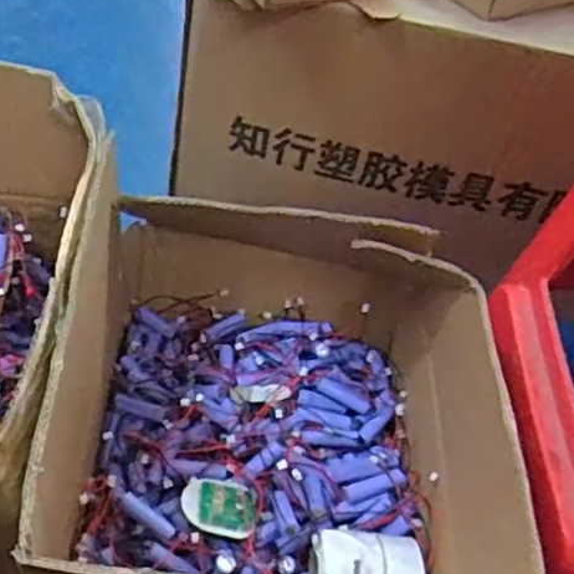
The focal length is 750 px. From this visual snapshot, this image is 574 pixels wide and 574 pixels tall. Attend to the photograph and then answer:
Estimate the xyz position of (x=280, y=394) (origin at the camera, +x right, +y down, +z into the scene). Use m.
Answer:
(-0.006, 0.096, 0.673)

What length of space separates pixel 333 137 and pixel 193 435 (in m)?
0.311

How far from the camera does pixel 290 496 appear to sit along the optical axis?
2.046 feet

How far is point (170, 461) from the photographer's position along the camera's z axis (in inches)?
24.24

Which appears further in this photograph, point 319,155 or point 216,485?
point 319,155

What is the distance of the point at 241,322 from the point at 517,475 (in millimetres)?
348

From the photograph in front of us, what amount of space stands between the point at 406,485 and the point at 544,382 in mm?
152

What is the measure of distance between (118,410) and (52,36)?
68.9 centimetres

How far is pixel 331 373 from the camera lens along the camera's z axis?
699 mm

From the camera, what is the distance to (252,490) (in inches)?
23.60

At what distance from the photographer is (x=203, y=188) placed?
810 millimetres

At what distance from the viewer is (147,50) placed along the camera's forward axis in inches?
43.54

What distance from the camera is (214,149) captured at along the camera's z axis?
0.774m

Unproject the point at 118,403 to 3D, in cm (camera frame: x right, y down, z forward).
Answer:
(-14.9, 10.3, 65.9)

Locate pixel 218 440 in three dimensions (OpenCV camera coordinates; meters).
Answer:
(-0.059, 0.130, 0.637)

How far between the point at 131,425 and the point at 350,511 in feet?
0.656

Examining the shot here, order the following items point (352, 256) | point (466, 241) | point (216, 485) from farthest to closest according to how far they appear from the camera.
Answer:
1. point (466, 241)
2. point (352, 256)
3. point (216, 485)

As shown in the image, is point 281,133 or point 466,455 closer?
point 466,455

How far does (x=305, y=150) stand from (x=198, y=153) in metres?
0.119

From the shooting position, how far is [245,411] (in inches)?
26.02

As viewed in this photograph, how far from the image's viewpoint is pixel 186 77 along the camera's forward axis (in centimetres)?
72.0

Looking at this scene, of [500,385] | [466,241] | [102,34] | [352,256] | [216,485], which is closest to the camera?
[500,385]

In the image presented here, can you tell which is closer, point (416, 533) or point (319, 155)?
point (416, 533)
